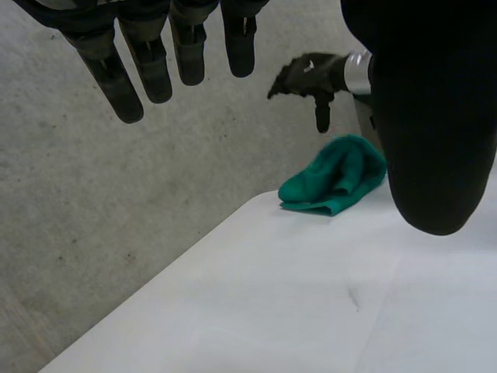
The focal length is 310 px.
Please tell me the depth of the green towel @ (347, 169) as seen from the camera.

Roughly 62 cm.

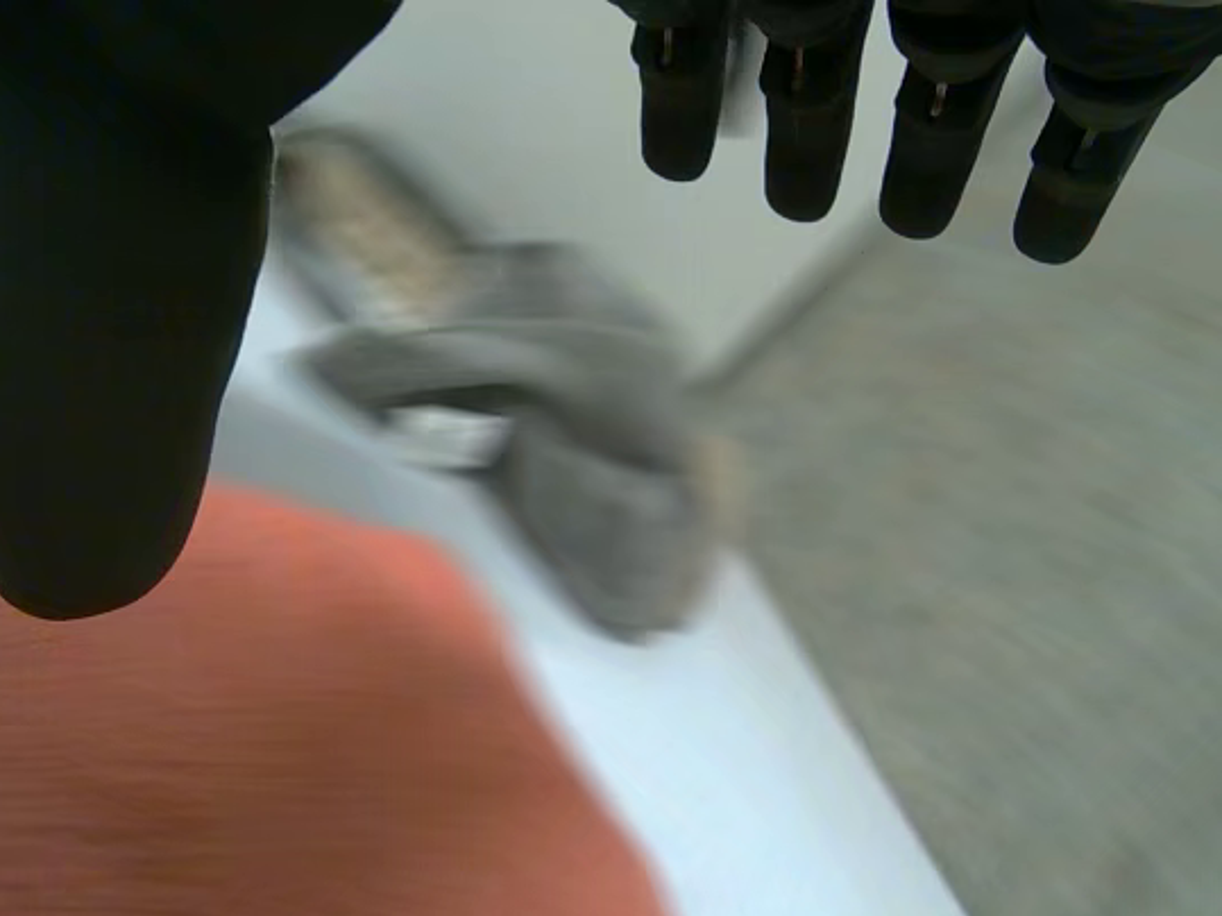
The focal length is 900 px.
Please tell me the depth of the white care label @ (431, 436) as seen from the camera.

Roughly 44 cm.

